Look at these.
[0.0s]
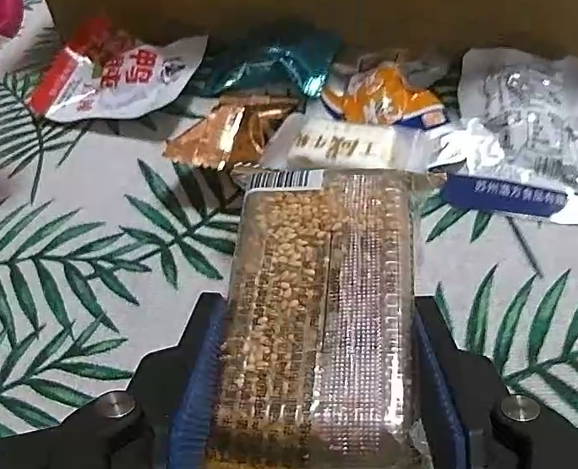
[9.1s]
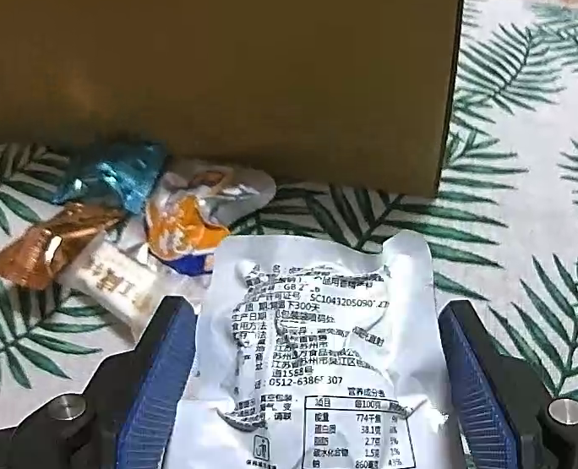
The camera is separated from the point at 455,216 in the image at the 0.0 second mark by 17.9cm.
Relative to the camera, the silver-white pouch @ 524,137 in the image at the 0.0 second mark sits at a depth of 18.0cm.
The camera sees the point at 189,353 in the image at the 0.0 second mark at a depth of 9.8cm.
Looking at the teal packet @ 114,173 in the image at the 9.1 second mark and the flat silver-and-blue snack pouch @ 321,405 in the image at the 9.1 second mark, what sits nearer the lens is the flat silver-and-blue snack pouch.
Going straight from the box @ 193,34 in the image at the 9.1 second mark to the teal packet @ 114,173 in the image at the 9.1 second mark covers 8.2cm.
